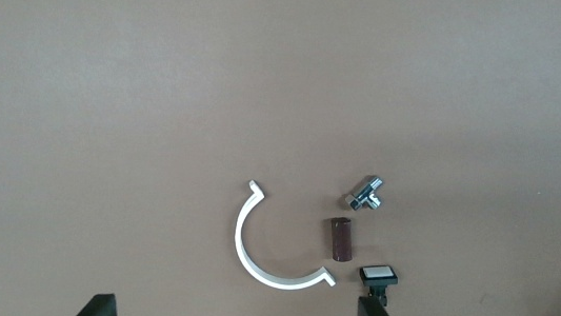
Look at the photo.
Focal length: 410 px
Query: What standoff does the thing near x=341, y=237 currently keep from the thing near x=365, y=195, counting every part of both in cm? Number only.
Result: 1.7
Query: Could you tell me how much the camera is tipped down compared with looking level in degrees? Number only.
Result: 82
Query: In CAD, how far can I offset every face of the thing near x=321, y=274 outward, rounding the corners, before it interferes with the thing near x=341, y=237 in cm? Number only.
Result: 2.0
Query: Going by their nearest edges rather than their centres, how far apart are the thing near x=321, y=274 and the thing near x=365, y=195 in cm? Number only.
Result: 9.4
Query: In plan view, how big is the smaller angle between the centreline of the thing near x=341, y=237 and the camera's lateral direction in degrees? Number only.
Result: 89
